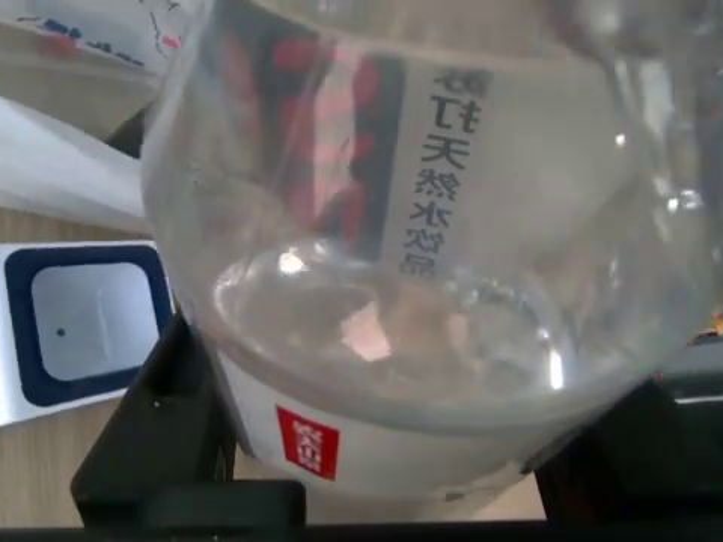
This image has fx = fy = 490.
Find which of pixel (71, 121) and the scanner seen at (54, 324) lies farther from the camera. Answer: pixel (71, 121)
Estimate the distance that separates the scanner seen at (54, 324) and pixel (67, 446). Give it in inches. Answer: 3.6 inches
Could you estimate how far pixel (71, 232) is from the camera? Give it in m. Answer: 0.325 meters
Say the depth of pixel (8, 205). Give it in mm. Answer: 292 millimeters
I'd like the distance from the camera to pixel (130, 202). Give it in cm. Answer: 29.5 centimeters
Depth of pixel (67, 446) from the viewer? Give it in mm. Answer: 295 millimeters
